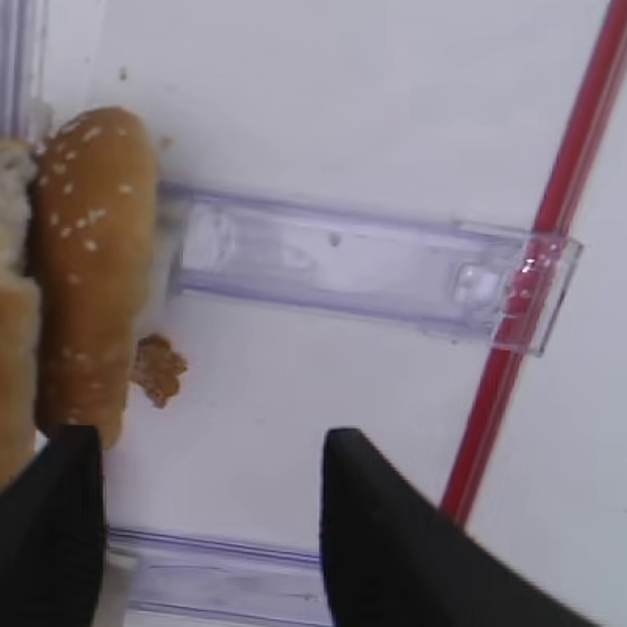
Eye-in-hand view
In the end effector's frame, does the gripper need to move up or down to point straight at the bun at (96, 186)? up
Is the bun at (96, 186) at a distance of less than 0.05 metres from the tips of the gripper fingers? nope
